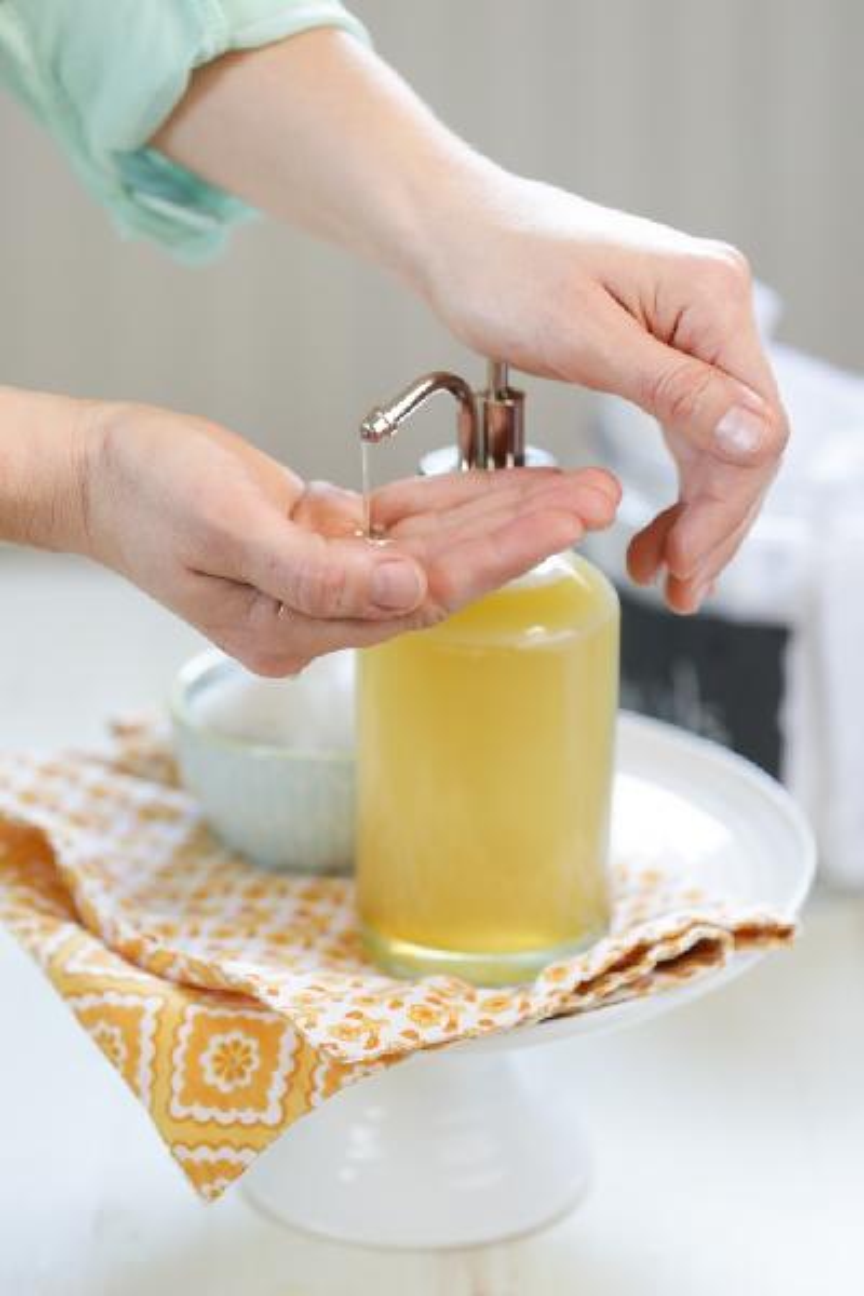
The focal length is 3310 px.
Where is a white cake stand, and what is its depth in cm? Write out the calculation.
Pixel: (508, 1087)
Endpoints: (348, 1238), (767, 780)
Apparent span = √((767 - 348)² + (1238 - 780)²) = 621 px
Physical span ≈ 18.9 cm
Distance = focal length × physical span / apparent span = 3310 × 18.9 / 621 = 100.7 cm
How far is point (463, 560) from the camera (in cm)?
86.2
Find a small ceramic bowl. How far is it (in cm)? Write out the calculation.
Pixel: (271, 759)
Endpoints: (214, 653), (331, 871)
Apparent span = √((331 - 214)² + (871 - 653)²) = 247 px
Physical span ≈ 7.6 cm
Distance = focal length × physical span / apparent span = 3310 × 7.6 / 247 = 101.8 cm
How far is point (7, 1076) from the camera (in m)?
1.09
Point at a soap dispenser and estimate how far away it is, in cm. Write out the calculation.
Pixel: (487, 748)
Endpoints: (478, 981), (500, 363)
Apparent span = √((500 - 478)² + (981 - 363)²) = 618 px
Physical span ≈ 17.7 cm
Distance = focal length × physical span / apparent span = 3310 × 17.7 / 618 = 94.8 cm
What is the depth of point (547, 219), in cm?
94.4
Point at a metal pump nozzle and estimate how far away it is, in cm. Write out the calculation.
Pixel: (471, 428)
Endpoints: (370, 411), (523, 426)
Apparent span = √((523 - 370)² + (426 - 411)²) = 154 px
Physical span ≈ 4.3 cm
Distance = focal length × physical span / apparent span = 3310 × 4.3 / 154 = 92.4 cm
